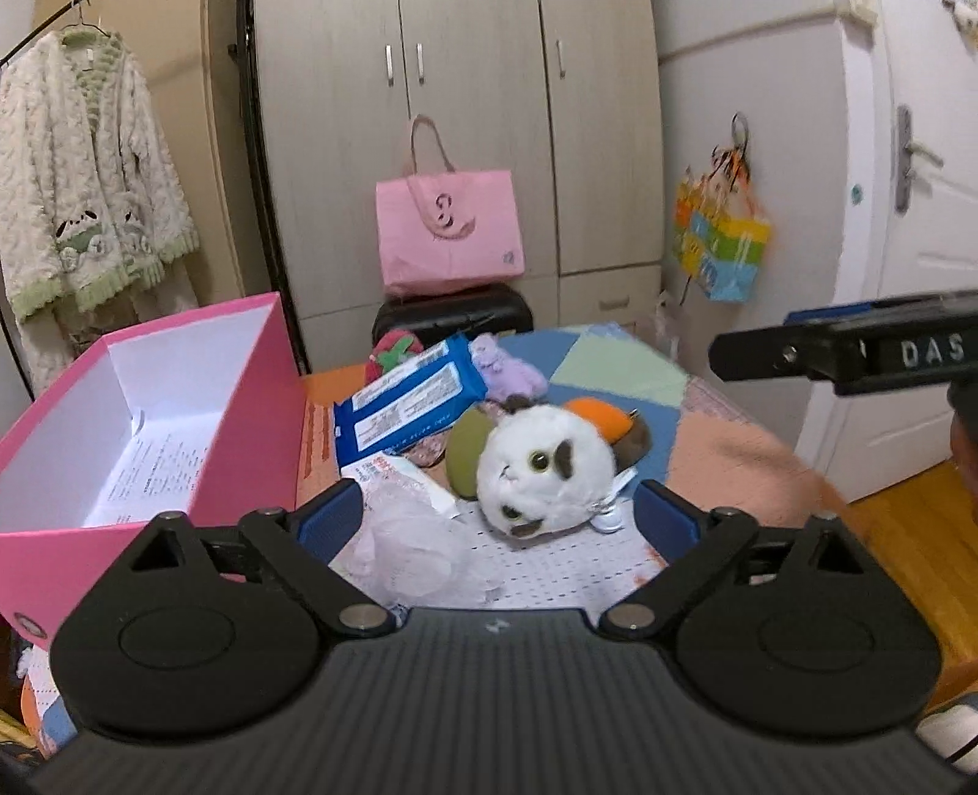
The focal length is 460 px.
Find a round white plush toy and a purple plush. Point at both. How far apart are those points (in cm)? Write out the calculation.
Round white plush toy: at (544, 476), depth ≈ 22.5 cm
Purple plush: at (507, 377), depth ≈ 36.5 cm
Gap across the image ≈ 5.2 cm
Depth gap = 36.5 - 22.5 = 14.0 cm
Total distance = √(gap across the image² + depth gap²) = √(5.2² + 14.0²) = 14.9 cm
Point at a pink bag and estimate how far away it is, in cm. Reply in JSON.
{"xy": [446, 230], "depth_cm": 96.0}
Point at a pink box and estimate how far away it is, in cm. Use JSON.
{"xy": [181, 412], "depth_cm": 37.7}
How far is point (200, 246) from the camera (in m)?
1.013
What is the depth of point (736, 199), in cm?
82.8
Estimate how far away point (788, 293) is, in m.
0.786
